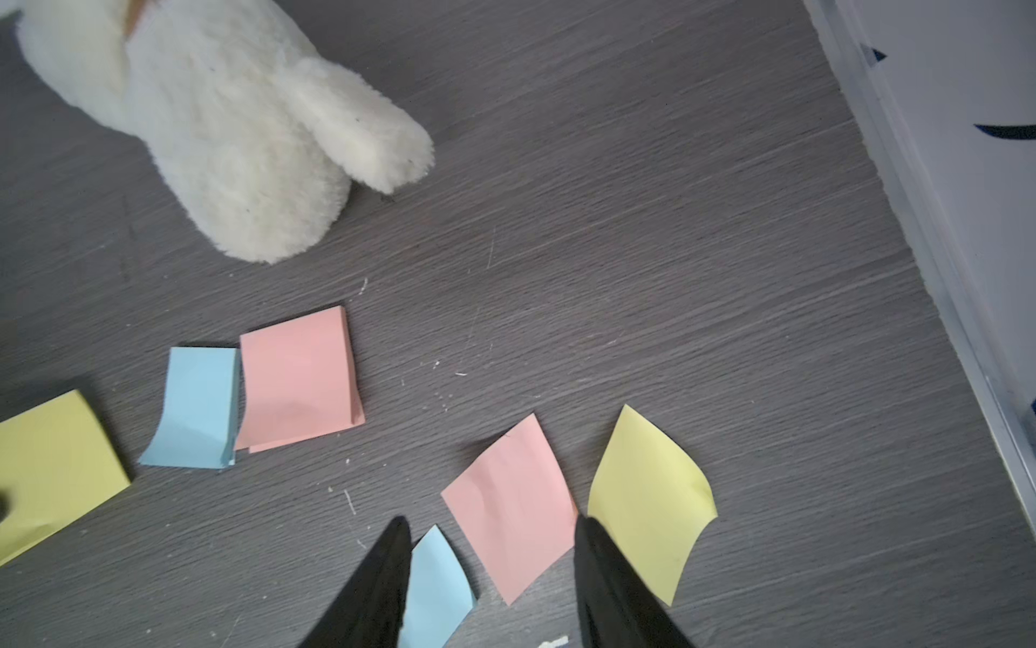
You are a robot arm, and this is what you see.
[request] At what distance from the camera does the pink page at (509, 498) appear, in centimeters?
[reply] I'd say 22.6 cm.
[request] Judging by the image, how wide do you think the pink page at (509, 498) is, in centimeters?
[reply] Looks like 6.8 cm.
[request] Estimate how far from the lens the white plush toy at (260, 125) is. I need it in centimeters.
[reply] Looks like 16.6 cm.
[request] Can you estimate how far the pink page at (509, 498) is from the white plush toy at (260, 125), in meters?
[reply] About 0.227 m apart.
